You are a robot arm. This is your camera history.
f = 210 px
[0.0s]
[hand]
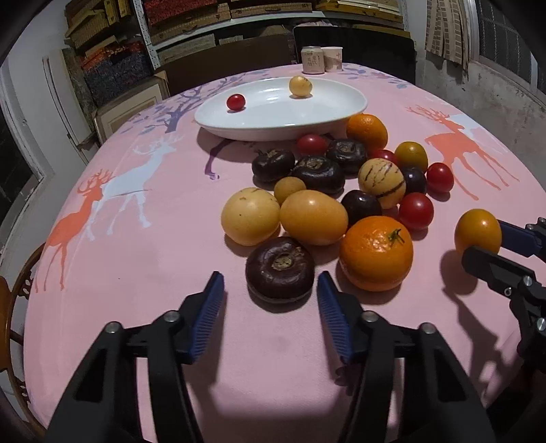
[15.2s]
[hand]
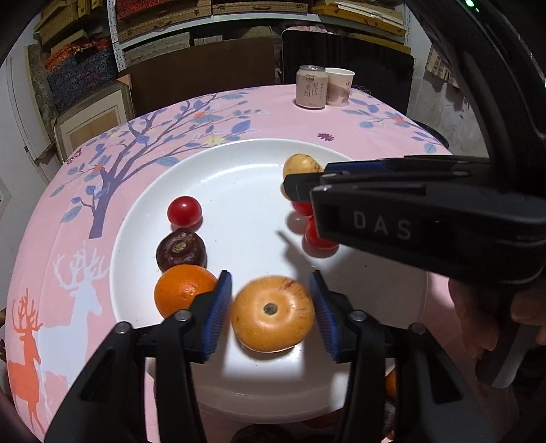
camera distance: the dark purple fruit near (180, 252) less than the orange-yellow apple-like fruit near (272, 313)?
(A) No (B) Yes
A
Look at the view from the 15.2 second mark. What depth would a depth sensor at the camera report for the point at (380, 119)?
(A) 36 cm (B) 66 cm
A
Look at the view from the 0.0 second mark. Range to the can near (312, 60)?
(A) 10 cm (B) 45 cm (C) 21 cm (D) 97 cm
B
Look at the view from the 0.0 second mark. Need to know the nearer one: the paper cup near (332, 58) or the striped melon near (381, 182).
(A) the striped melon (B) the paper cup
A
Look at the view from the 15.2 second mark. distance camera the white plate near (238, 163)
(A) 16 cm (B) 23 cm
B
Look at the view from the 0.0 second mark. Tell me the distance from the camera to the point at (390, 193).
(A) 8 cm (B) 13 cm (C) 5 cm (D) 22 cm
B
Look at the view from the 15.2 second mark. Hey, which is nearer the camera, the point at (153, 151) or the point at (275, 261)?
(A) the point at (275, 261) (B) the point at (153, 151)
A
